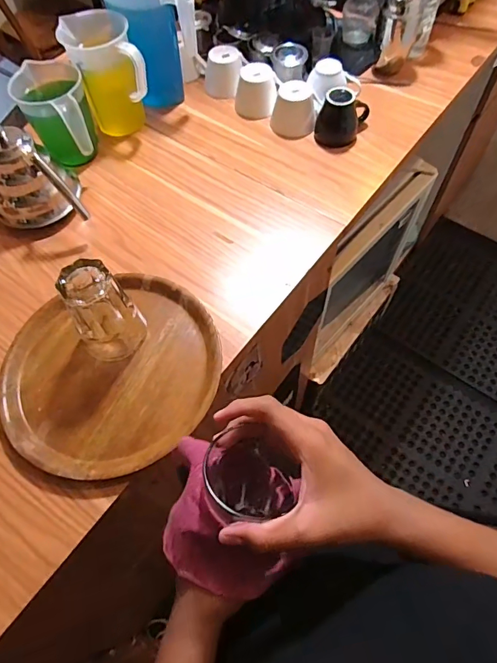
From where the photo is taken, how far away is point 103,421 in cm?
54.7

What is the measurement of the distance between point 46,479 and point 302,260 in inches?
18.27

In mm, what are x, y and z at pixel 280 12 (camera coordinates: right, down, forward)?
(69, -686, 917)

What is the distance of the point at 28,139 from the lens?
64.6 centimetres

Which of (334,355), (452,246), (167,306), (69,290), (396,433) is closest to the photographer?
(69,290)

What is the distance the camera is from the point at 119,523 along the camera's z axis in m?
0.97

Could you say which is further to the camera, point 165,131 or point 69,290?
point 165,131

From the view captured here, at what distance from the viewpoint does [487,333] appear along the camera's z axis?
5.353 feet

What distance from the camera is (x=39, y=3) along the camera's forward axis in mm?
2084

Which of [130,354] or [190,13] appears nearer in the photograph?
[130,354]

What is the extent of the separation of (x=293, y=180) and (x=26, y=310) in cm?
48.6

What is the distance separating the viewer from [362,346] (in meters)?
1.64

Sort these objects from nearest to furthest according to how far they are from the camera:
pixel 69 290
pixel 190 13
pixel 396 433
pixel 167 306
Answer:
pixel 69 290 → pixel 167 306 → pixel 190 13 → pixel 396 433

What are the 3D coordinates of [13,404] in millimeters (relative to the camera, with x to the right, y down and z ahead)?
(-310, 96, 560)

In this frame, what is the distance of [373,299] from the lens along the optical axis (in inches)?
54.88

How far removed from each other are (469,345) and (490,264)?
436 mm

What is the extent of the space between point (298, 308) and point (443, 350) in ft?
3.59

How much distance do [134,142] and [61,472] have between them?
1.994ft

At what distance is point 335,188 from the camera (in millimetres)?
728

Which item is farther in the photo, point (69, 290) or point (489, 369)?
point (489, 369)

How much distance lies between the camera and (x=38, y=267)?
26.77 inches

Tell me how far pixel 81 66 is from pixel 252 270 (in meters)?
0.45

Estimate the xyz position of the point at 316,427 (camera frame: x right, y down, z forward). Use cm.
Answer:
(5.5, 7.7, 34.1)
